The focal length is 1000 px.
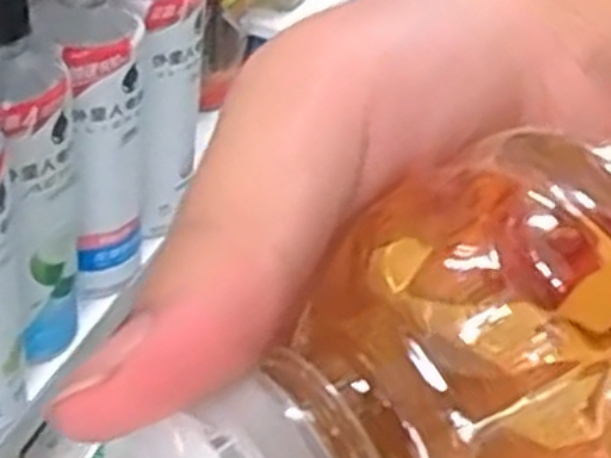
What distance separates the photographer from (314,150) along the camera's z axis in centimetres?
14.5

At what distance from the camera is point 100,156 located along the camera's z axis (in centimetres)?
55.5

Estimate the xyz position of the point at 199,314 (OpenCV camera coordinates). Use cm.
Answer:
(-1.3, 1.1, 12.5)

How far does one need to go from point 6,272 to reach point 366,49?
1.134 ft

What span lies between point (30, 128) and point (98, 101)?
0.06m

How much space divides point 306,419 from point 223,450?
1.9 centimetres

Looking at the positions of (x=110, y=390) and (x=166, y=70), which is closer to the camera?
(x=110, y=390)

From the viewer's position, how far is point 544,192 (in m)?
0.15

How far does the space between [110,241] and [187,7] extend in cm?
14.6

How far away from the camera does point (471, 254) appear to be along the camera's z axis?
0.15m

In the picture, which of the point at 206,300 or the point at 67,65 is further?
the point at 67,65

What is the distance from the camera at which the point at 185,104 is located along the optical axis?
62.8 cm

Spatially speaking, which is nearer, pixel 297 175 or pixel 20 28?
pixel 297 175

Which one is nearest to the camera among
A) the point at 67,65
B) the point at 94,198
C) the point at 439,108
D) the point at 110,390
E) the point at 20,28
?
the point at 110,390

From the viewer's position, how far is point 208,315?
125 mm

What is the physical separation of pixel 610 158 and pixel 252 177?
52mm

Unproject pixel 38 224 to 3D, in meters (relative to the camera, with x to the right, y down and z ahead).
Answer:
(-0.138, -0.002, 0.513)

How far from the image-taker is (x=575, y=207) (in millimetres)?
146

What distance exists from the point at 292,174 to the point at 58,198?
0.39m

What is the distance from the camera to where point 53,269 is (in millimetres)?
540

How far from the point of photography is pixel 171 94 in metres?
0.61

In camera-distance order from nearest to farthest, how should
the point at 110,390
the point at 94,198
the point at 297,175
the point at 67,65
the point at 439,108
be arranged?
the point at 110,390, the point at 297,175, the point at 439,108, the point at 67,65, the point at 94,198

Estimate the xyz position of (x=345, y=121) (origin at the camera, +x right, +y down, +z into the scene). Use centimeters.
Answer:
(0.6, -1.6, 15.1)
